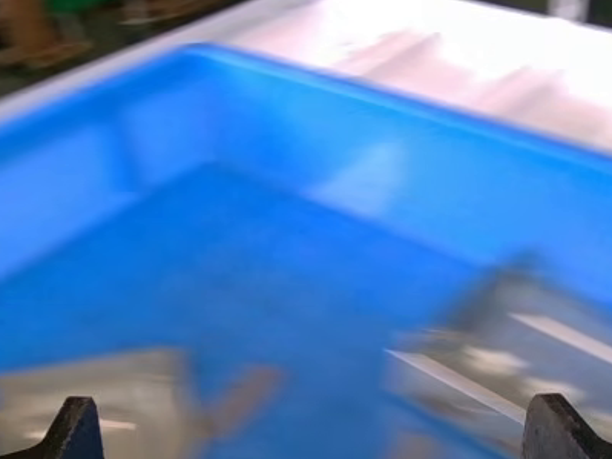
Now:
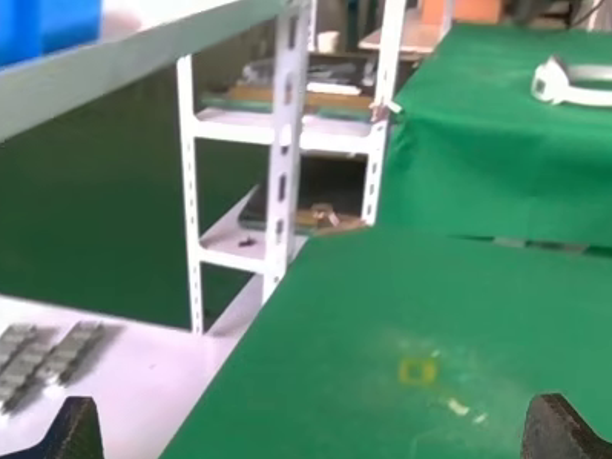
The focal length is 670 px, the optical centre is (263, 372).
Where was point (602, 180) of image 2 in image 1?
out of view
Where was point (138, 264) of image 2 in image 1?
hidden
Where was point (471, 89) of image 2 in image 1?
out of view
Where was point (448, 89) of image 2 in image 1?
out of view
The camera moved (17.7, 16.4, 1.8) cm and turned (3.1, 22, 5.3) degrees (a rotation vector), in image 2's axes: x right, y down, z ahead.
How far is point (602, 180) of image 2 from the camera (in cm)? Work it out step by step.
Match in image 1: out of view, so can't triangulate
Depth by eye: about 122.2 cm
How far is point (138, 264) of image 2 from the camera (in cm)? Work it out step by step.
Match in image 1: hidden, so can't triangulate
Depth by eye: about 234.1 cm
